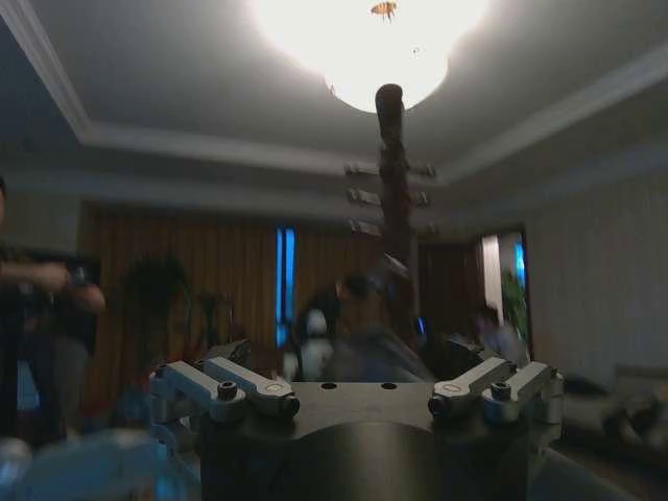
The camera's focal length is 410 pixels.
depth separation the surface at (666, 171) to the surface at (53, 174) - 0.50 m
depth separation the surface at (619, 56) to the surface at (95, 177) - 1.49 m
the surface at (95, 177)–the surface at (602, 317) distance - 4.89 m
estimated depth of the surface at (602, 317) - 3.67 m
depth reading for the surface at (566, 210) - 4.08 m
